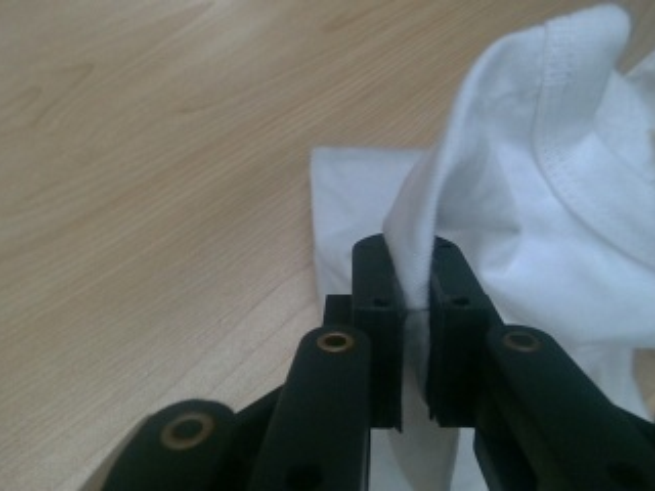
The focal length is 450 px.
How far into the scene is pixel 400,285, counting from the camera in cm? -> 9.0 centimetres
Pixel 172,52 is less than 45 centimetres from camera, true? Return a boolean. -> True
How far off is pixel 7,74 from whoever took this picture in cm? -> 21.9 centimetres
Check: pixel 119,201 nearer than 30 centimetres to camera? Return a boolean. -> True
